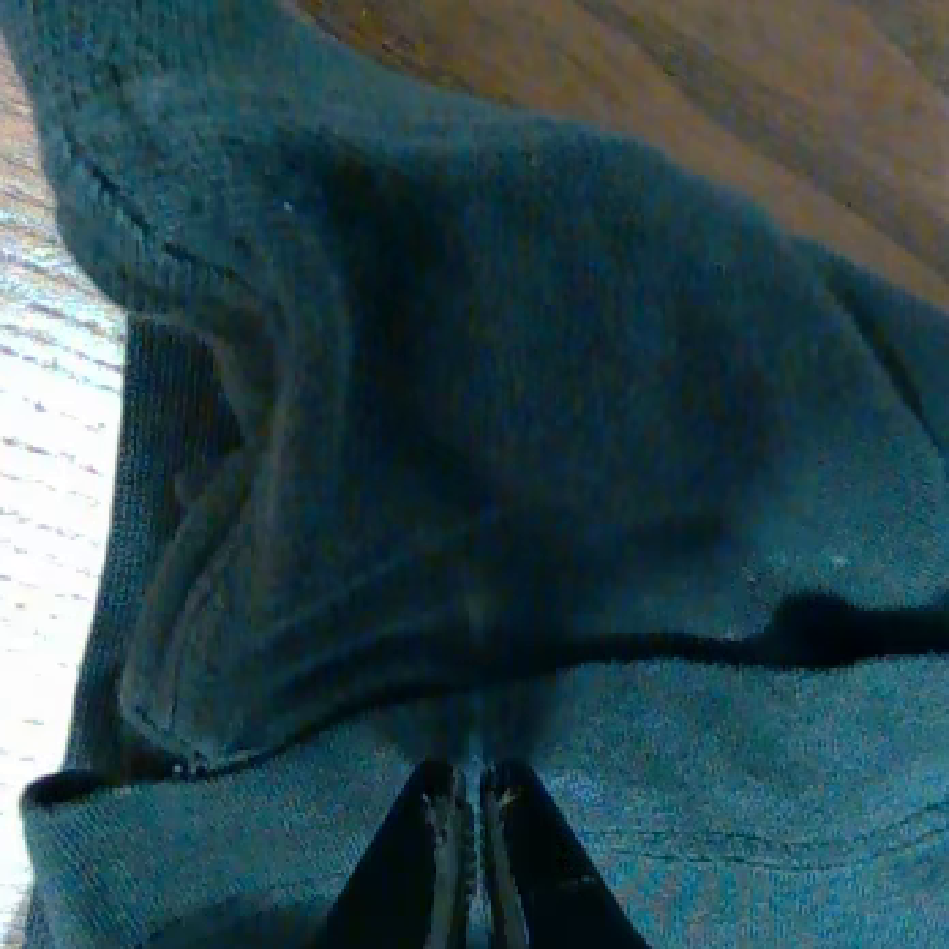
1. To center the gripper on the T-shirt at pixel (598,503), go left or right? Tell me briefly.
From what I can see, right.
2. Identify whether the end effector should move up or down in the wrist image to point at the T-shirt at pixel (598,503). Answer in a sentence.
The gripper should go up.
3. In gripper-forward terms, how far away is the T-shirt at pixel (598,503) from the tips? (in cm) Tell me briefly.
About 1.7 centimeters along the axis.
